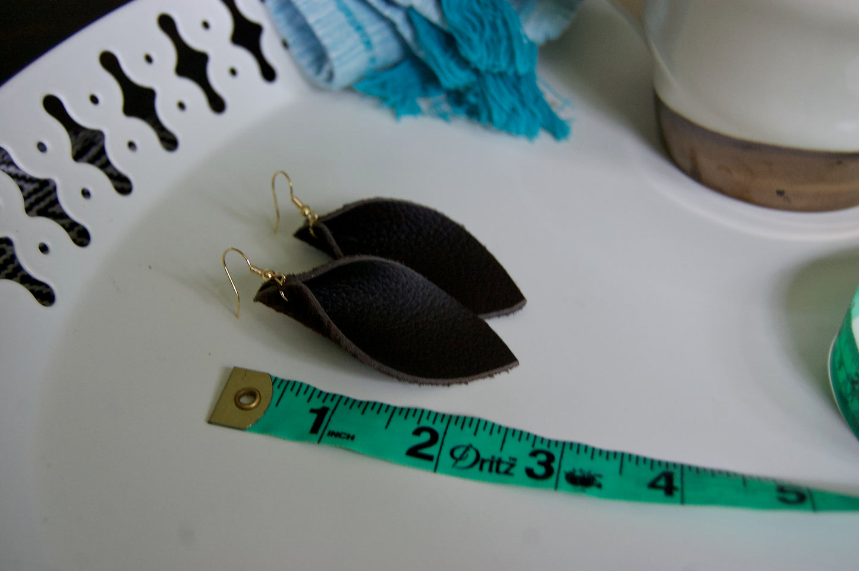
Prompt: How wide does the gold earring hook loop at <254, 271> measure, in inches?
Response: 0.5

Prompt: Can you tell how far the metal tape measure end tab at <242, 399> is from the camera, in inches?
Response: 6.9

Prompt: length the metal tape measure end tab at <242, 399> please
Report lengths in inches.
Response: 0.6

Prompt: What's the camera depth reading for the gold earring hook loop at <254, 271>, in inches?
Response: 7.5

